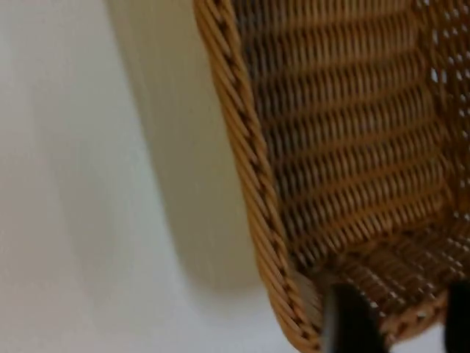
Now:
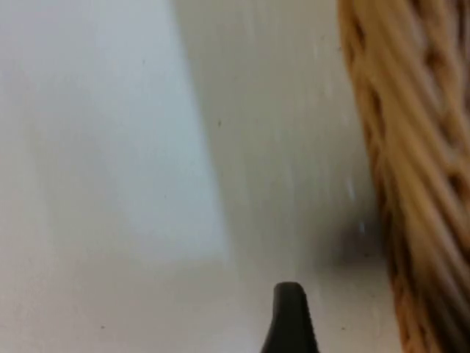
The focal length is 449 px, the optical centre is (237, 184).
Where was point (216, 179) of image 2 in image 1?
[111, 14]
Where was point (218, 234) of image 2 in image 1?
[113, 46]
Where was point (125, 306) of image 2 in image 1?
[56, 82]
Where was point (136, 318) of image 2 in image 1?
[63, 90]
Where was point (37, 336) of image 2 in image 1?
[2, 94]
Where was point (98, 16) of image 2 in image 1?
out of view
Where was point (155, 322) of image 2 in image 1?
[75, 95]
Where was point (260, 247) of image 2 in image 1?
[140, 57]
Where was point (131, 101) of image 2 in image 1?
out of view
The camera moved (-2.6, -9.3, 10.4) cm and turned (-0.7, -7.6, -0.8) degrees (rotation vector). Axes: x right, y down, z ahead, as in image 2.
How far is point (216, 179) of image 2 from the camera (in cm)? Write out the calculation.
Same point in image 1: (111, 14)
Lens distortion: small
Corrected for the turn = (111, 14) rotated by (0.7, 7.6, 0.8) degrees = (175, 11)
Disparity in y = 11 − 179 = -168 px
Pixels from centre = 11 − 184 = -173 px
Depth = (focal length × move down − pixels from centre × move ahead) / disparity = (449 × (-9.3) − (-173) × 10.4) / (-168) = (-4175.7 − (-1799.2)) / (-168) = -2376.5 / (-168) = 14.1 cm
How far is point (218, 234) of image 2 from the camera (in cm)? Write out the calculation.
Same point in image 1: (113, 46)
Lens distortion: small
Corrected for the turn = (113, 46) rotated by (0.7, 7.6, 0.8) degrees = (177, 42)
Disparity in y = 42 − 234 = -192 px
Pixels from centre = 42 − 184 = -142 px
Depth = (focal length × move down − pixels from centre × move ahead) / disparity = (449 × (-9.3) − (-142) × 10.4) / (-192) = (-4175.7 − (-1476.8)) / (-192) = -2698.9 / (-192) = 14.1 cm
